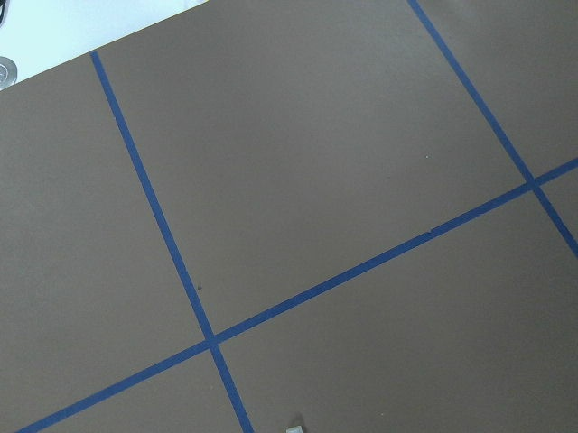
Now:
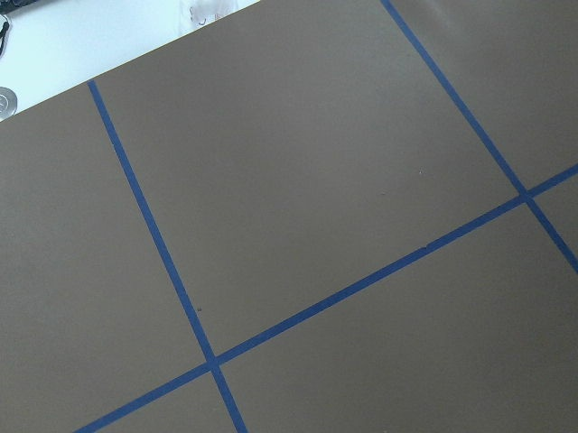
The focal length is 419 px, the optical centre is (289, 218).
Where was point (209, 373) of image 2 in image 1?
[208, 351]
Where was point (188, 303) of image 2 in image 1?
[188, 280]
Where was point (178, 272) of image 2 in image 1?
[179, 249]
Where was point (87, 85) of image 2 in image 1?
[89, 56]
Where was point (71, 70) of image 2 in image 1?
[73, 41]
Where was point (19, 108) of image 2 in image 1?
[19, 78]
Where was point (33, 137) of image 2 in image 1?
[33, 107]
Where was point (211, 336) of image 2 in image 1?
[211, 314]
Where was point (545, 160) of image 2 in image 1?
[554, 148]
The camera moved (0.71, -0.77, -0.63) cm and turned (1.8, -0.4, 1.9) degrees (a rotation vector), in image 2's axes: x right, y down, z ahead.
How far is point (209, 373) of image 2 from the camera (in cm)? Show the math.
In image 1: (208, 351)
Lens distortion: small
With the camera's turn undone = (208, 351) rotated by (-1.8, 0.4, -1.9) degrees = (215, 368)
Parallax in x = 215 - 209 = 6 px, too small to triangulate
Estimated depth ≈ 45.6 cm
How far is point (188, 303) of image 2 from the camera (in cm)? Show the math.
In image 1: (188, 280)
Lens distortion: small
With the camera's turn undone = (188, 280) rotated by (-1.8, 0.4, -1.9) degrees = (193, 297)
Parallax in y = 297 - 303 = -6 px, too small to triangulate
Estimated depth ≈ 47.7 cm
